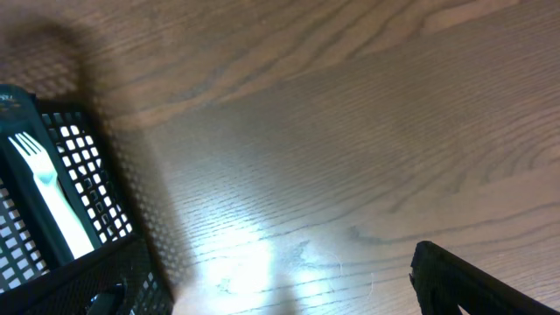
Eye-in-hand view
**Question:** How far away from the fingertips is the white plastic fork at [33, 153]? In meters, please. Tell me briefly.
**Answer:** The separation between the fingertips and the white plastic fork at [33, 153] measures 0.312 m.

